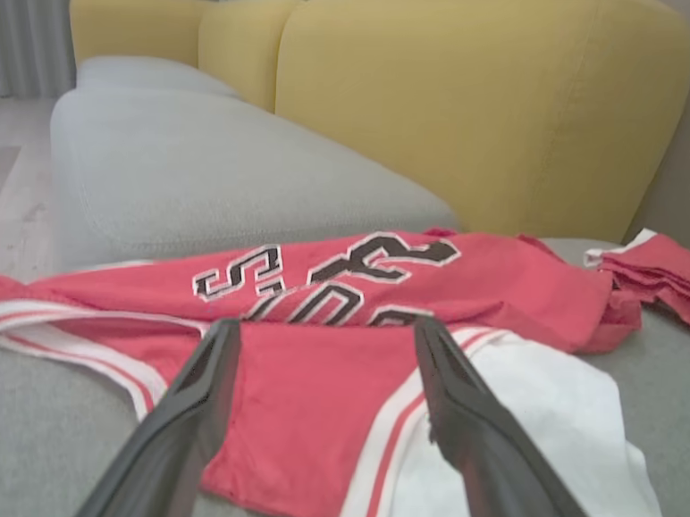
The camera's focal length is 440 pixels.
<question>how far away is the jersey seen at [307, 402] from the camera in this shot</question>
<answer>That's 19.5 centimetres.</answer>
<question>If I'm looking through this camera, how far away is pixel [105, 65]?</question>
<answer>Around 185.0 centimetres.</answer>
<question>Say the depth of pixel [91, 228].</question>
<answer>Estimated at 49.1 centimetres.</answer>
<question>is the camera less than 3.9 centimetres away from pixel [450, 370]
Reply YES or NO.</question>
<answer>NO.</answer>
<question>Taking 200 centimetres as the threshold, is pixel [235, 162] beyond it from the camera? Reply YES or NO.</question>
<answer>NO.</answer>
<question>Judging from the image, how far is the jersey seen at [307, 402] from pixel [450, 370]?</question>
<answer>They're about 12.4 centimetres apart.</answer>
